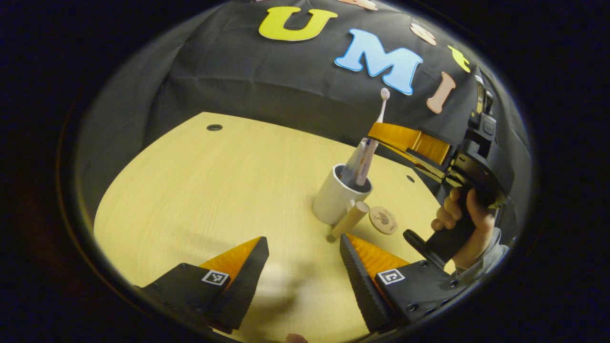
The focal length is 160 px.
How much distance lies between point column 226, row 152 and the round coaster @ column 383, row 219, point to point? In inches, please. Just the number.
18.4

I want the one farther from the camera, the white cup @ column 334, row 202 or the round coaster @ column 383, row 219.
round coaster

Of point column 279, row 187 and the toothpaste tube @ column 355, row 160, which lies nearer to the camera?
toothpaste tube @ column 355, row 160

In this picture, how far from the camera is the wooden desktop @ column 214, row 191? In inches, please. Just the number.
10.2

